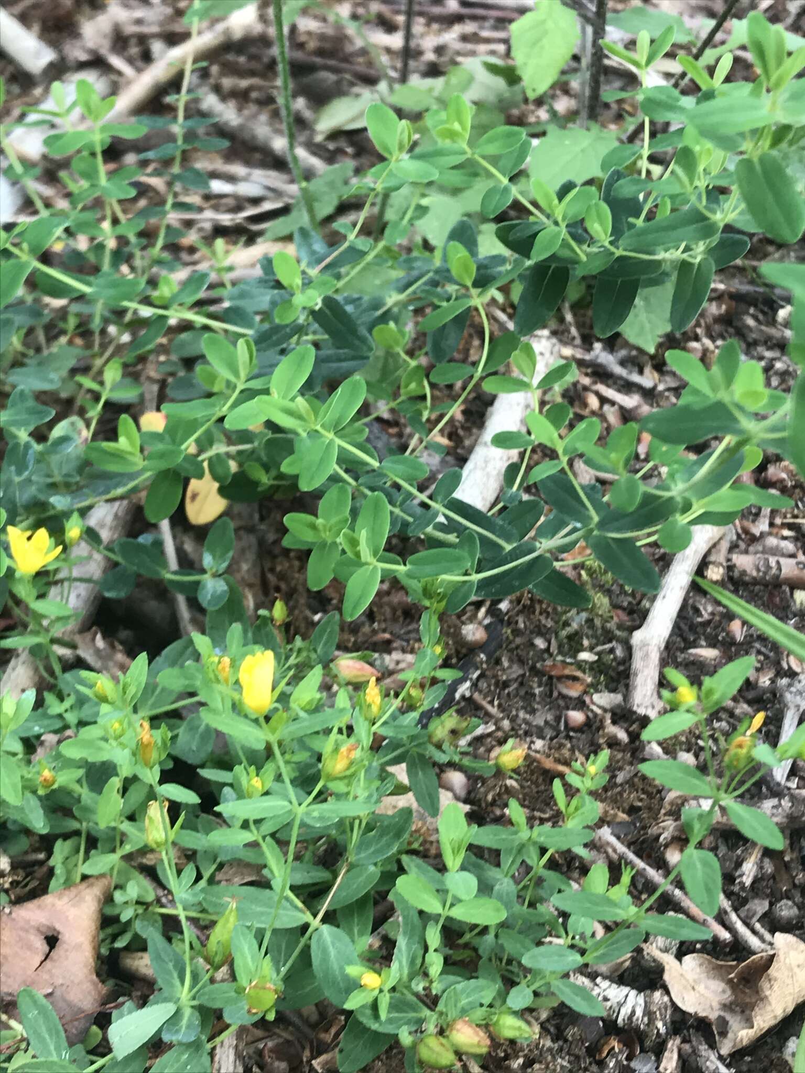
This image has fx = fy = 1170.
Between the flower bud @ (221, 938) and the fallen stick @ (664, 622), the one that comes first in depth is the flower bud.
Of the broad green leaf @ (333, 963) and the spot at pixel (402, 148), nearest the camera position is the broad green leaf @ (333, 963).
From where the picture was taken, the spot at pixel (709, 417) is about 299 mm away.
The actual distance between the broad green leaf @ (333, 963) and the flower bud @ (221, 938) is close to 32 mm.
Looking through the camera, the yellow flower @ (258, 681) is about 310 mm away.
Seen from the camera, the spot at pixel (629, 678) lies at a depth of 442 mm.
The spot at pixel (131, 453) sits 420 mm from the camera.
